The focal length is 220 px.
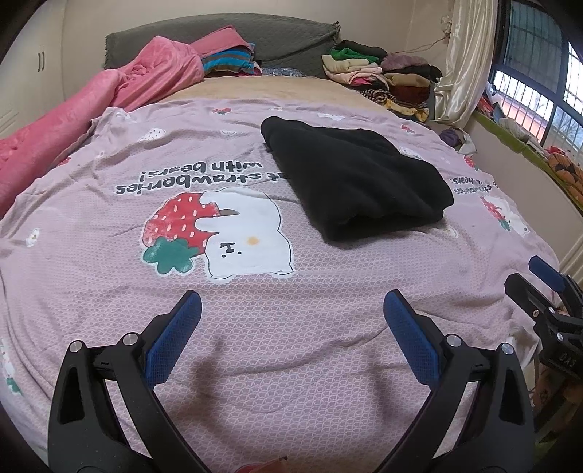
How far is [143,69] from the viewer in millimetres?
790

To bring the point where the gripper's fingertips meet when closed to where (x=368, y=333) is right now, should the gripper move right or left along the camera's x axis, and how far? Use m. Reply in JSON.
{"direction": "right", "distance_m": 0.059}

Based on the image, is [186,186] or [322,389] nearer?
[322,389]

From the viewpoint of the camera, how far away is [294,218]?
9.60 inches

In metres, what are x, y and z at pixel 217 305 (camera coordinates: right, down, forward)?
(-0.055, 0.055, 0.156)

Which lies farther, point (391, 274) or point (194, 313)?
point (391, 274)

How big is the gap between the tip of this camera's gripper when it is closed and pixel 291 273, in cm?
5.6

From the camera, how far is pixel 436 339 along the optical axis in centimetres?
6.4

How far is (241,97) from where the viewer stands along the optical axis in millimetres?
735

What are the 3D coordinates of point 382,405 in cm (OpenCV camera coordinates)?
(6.3, 12.1, 11.1)

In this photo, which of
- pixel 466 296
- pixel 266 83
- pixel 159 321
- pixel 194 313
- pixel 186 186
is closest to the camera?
pixel 159 321

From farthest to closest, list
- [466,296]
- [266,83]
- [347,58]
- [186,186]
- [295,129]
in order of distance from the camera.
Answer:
1. [347,58]
2. [266,83]
3. [295,129]
4. [186,186]
5. [466,296]

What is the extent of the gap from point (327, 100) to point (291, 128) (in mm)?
740

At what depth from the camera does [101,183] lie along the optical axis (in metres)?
0.24

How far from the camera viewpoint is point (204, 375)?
0.12 metres

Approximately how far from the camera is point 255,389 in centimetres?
11.6

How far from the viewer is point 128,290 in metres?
0.15

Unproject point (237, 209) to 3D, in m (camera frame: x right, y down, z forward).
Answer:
(-0.060, -0.026, 0.245)

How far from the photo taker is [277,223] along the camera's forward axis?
9.28 inches

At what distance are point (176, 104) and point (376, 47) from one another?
1.74 meters

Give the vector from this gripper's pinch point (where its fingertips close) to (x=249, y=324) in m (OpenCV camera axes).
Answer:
(-0.029, 0.031, 0.018)

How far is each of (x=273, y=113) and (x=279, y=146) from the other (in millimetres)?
293

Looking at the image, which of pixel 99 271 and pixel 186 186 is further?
pixel 186 186

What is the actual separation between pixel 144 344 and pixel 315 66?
2218 millimetres

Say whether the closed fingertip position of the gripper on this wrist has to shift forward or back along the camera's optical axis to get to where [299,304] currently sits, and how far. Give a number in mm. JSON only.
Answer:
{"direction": "forward", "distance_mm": 34}

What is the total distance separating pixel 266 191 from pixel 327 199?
0.291ft

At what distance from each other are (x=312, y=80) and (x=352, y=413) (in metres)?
1.80
